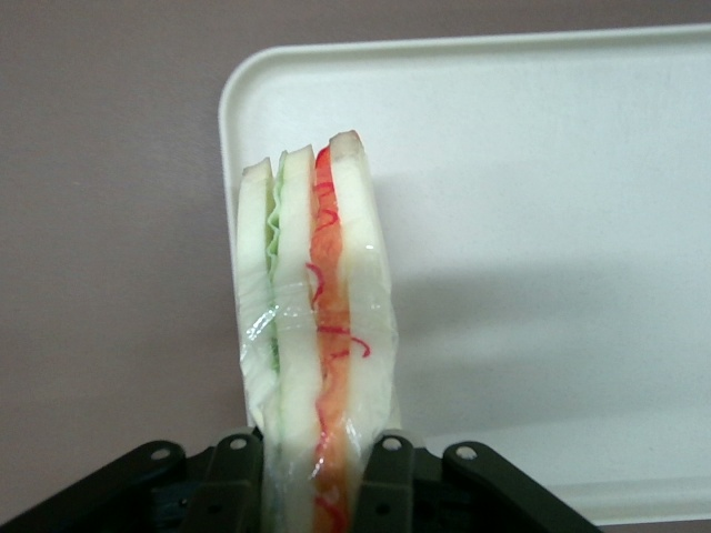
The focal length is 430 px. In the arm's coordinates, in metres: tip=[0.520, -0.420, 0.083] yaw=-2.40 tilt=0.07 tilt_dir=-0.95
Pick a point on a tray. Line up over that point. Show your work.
Tray: pixel (541, 161)
Going straight down, the gripper lands at: (326, 410)
Gap right in the picture ≈ 0.112 m
Gap up in the picture ≈ 0.103 m
Picture right, in the arm's axes = (cos(yaw), sin(yaw)) = (cos(-2.40), sin(-2.40)) = (-0.737, -0.675)
Picture up, in the arm's axes = (-sin(yaw), cos(yaw)) = (0.675, -0.737)
Move = gap right × picture right + gap up × picture up = 0.112 × (-0.737, -0.675) + 0.103 × (0.675, -0.737) = (-0.013, -0.152) m
Goal = tip + move = (0.520, -0.420) + (-0.013, -0.152) = (0.507, -0.572) m
Length of the move = √((-0.013)² + (-0.152)²) = 0.153 m
Already lined up (within 0.02 m)? 0.153 ≥ 0.02, so no
